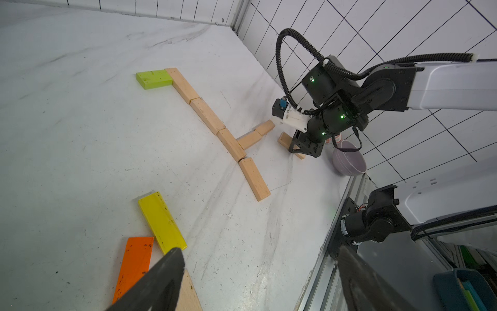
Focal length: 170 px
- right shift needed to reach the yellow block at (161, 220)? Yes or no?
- no
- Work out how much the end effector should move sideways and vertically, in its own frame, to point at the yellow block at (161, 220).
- 13 cm left, 10 cm down
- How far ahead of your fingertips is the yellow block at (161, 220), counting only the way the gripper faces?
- approx. 12 cm
